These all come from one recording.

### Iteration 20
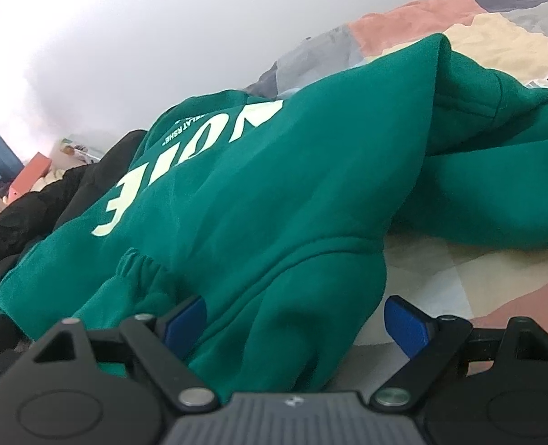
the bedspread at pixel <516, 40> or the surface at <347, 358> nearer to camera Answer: the surface at <347, 358>
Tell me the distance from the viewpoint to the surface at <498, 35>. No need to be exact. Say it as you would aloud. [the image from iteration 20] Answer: three hundred eight millimetres
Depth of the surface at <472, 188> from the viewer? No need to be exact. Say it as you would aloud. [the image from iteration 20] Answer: one hundred fifty-two millimetres

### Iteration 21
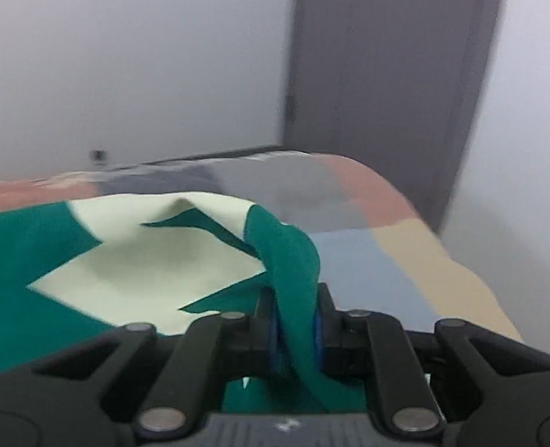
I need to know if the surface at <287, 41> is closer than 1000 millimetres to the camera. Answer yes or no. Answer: no
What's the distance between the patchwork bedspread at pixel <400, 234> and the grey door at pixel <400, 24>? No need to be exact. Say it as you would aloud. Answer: nine hundred six millimetres

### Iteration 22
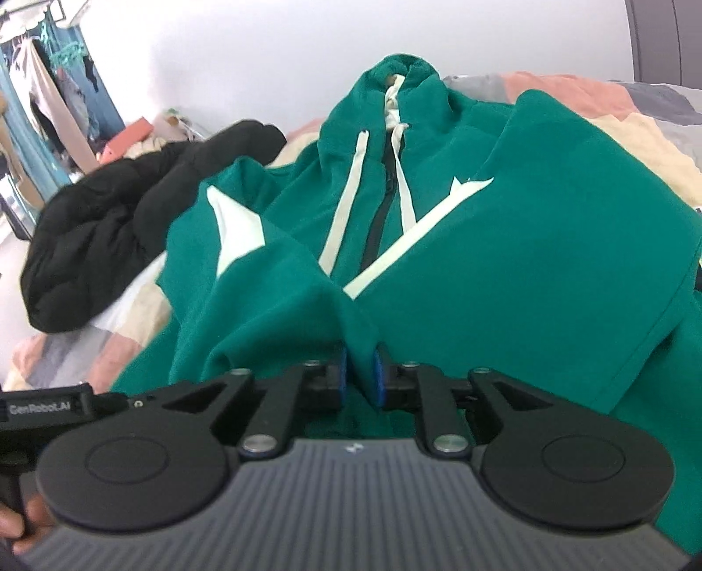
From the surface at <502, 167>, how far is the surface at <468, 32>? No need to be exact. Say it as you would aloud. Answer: one thousand three hundred fifty-nine millimetres
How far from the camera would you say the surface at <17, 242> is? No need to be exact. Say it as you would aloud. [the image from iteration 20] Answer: six hundred forty-three millimetres

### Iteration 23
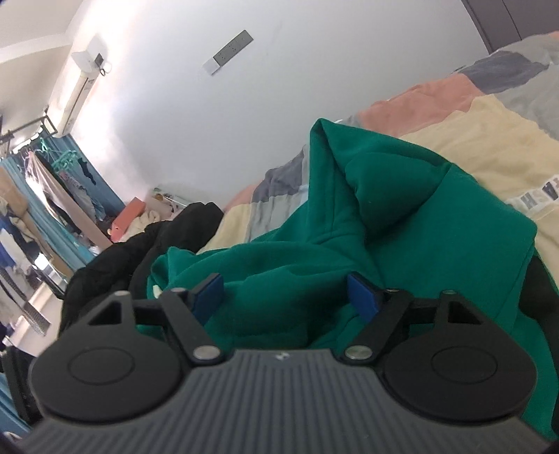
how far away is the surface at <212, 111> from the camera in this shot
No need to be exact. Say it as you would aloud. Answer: one thousand six hundred twenty-one millimetres
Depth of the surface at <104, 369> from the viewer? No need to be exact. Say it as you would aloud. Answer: forty-two millimetres
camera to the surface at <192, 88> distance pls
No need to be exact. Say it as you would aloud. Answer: one thousand five hundred twenty millimetres
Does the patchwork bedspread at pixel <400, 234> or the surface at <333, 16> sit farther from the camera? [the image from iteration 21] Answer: the surface at <333, 16>
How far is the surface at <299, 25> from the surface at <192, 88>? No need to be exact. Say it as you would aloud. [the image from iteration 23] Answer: eight hundred twenty-six millimetres
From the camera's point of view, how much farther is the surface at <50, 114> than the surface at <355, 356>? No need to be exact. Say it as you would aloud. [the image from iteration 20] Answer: one thousand five hundred twenty-two millimetres
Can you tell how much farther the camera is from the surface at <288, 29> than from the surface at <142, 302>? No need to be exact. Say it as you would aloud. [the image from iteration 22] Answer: eight hundred sixty-six millimetres
